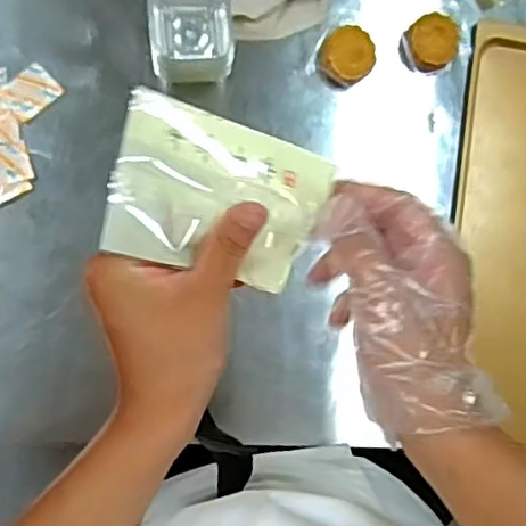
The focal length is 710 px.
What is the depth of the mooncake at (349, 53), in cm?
67.1
